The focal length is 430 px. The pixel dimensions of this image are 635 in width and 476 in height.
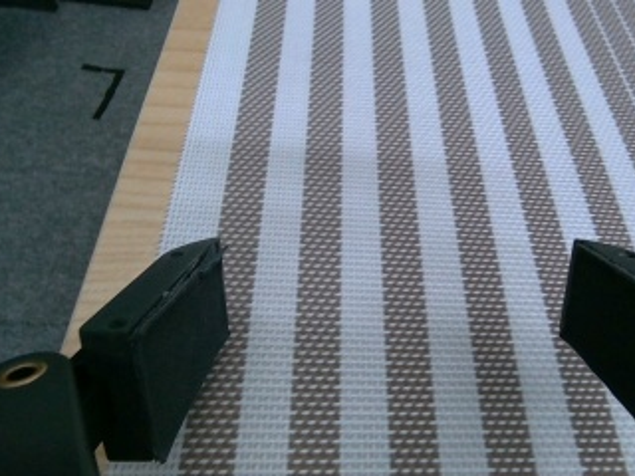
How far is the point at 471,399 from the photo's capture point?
0.329 feet

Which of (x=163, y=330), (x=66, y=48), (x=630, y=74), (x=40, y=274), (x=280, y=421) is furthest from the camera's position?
(x=66, y=48)

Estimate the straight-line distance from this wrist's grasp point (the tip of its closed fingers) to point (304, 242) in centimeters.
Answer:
2.6

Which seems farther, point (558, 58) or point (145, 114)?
point (558, 58)

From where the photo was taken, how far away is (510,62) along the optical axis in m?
0.162

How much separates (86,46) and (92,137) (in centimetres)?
29.9

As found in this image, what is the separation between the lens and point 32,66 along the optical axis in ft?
3.530

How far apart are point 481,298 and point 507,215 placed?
0.030 m

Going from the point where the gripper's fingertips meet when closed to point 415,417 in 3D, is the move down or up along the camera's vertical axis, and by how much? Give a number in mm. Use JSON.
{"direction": "down", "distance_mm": 34}

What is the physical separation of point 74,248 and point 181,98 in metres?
0.822

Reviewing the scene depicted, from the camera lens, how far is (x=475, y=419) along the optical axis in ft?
0.322

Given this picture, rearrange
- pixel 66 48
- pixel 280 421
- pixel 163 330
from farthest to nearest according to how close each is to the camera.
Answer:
pixel 66 48 > pixel 280 421 > pixel 163 330

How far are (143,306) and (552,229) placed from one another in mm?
114

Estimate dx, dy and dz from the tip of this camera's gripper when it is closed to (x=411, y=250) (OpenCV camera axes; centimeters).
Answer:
(0.6, -0.4, 0.8)

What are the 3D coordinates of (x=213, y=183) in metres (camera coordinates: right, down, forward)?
(-0.030, -0.016, 0.129)

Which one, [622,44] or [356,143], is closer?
[356,143]

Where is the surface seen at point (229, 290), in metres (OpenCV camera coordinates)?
(-0.022, 0.014, 0.113)

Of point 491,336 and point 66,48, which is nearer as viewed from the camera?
point 491,336

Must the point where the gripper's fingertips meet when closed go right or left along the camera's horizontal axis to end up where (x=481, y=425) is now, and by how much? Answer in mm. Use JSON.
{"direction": "right", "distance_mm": 18}

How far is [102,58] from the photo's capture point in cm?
110.2

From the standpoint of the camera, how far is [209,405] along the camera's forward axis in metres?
0.099

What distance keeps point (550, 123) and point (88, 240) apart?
2.904 ft

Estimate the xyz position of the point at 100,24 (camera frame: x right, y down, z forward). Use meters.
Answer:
(-0.555, -0.549, 1.157)

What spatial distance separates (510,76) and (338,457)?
0.145 m

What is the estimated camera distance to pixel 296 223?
0.123 meters

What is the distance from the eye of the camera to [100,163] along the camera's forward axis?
0.950m

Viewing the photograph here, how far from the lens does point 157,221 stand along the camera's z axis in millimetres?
122
